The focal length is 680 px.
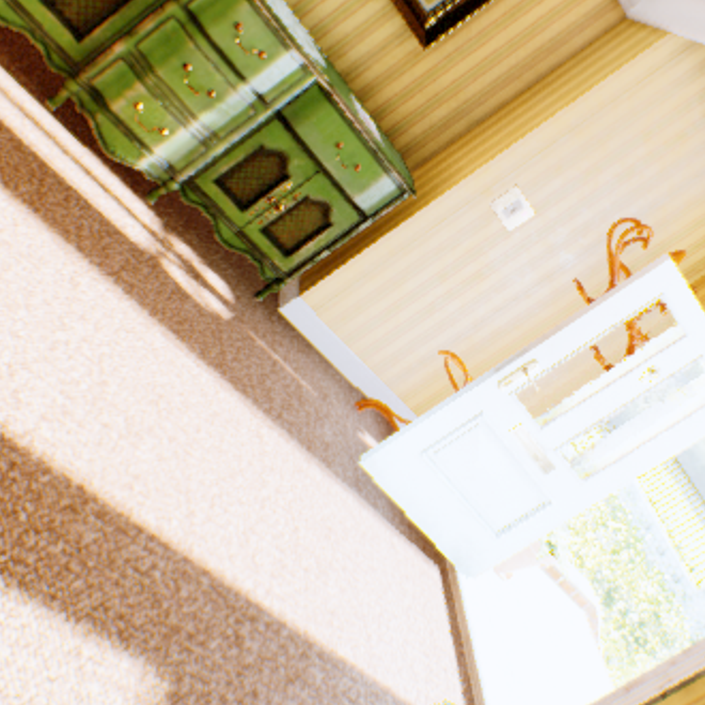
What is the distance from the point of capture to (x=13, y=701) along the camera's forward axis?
6.17 ft

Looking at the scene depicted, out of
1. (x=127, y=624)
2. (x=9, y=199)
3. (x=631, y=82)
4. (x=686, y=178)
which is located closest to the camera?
(x=127, y=624)

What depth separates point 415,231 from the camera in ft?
14.2

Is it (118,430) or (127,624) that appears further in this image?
(118,430)

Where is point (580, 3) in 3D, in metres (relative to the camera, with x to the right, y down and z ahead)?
(1.51, -2.33, 4.17)

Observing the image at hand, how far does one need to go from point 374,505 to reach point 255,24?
269 centimetres

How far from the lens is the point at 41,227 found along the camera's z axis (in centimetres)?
304

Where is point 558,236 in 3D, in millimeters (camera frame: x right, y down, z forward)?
(1398, -789, 4384)

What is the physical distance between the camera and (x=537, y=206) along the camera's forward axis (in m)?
4.26

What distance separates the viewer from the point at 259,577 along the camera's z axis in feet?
9.47

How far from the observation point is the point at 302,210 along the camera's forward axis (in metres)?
4.12

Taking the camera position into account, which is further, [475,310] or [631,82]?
[475,310]

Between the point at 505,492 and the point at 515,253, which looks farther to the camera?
the point at 515,253

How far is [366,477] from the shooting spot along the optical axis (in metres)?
4.24

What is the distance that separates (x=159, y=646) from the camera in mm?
2313

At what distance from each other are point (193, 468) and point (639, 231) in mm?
2915

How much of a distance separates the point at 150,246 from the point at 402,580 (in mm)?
2217

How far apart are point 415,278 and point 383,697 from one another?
244cm

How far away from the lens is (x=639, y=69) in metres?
3.78

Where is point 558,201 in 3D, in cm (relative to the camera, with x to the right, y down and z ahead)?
(136, -99, 425)

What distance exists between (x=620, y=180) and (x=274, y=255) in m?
2.27

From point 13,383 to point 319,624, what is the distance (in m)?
1.52

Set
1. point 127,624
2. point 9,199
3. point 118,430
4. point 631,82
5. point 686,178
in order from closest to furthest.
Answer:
point 127,624
point 118,430
point 9,199
point 631,82
point 686,178
